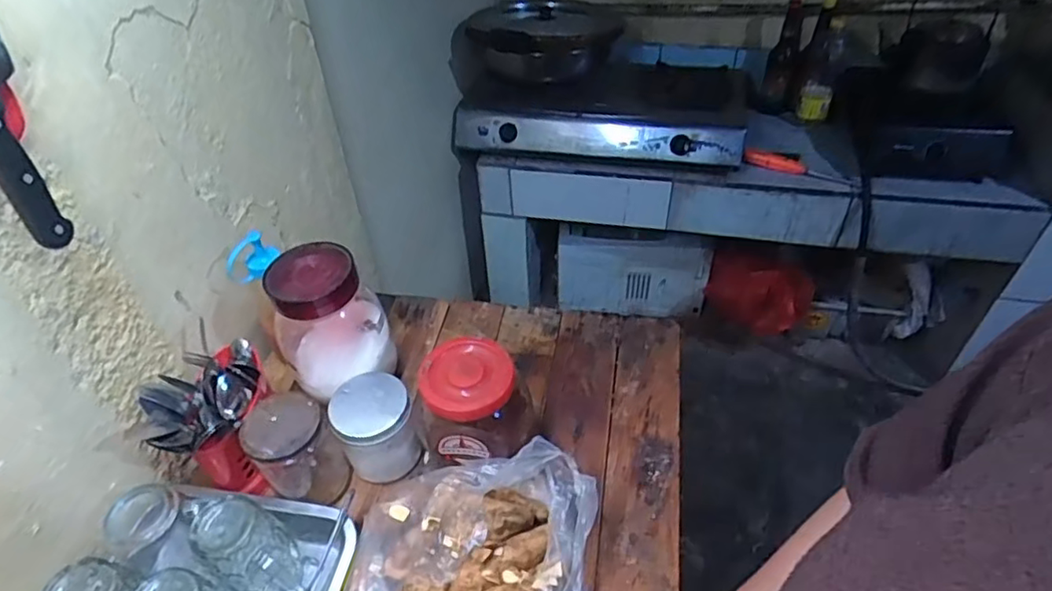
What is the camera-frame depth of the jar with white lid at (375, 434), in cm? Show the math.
Edges: (358, 374), (391, 482)
Real span across the view ≈ 13.2 cm
Span in pixels = √((391 - 358)² + (482 - 374)²) = 113 px
Focal length ≈ 610 px
Distance from the camera = focal length · real span / span in pixels = 610 · 13.2 / 113 = 71.3 cm
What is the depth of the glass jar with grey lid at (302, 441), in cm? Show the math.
Edges: (273, 393), (328, 504)
Real span across the view ≈ 13.8 cm
Span in pixels = √((328 - 273)² + (504 - 393)²) = 124 px
Distance from the camera = focal length · real span / span in pixels = 610 · 13.8 / 124 = 67.9 cm
